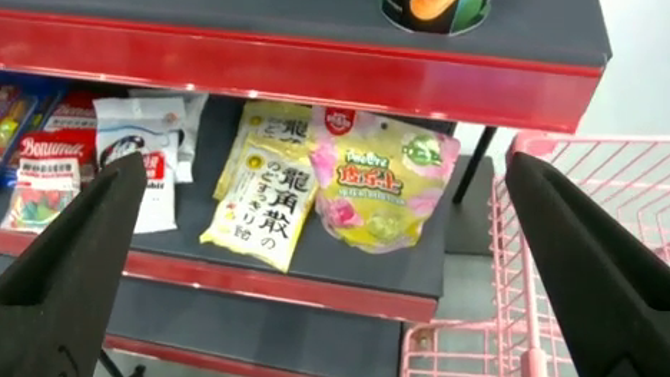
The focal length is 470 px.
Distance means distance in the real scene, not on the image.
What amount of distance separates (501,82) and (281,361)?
0.834 meters

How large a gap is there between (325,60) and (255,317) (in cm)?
82.8

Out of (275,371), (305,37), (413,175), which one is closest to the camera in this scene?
(305,37)

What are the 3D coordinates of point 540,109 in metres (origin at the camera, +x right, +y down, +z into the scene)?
(0.116, -0.045, 0.282)

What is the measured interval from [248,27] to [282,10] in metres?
0.023

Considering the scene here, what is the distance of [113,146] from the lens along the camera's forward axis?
671 millimetres

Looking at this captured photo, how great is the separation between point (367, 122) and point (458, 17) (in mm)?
277

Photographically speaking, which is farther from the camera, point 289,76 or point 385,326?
point 385,326

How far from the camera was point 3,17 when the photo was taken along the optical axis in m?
0.278

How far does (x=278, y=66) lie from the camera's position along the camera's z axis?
10.95 inches

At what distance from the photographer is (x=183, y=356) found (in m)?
0.988

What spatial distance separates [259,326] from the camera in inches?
39.21

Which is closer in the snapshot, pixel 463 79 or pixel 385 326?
pixel 463 79

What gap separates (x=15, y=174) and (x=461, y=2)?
0.718 meters

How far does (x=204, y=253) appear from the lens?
0.641 meters

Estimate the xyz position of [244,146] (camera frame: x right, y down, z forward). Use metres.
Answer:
(-0.140, -0.063, 0.702)

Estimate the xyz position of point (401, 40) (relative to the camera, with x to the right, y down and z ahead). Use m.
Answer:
(0.036, -0.082, 0.266)

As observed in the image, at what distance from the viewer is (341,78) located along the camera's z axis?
10.95 inches

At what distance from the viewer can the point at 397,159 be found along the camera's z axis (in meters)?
0.531

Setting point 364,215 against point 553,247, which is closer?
point 553,247

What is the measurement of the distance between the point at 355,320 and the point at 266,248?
449 mm

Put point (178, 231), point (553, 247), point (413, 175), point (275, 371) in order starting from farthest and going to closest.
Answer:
point (275, 371), point (178, 231), point (413, 175), point (553, 247)

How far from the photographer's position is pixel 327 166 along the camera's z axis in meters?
0.567
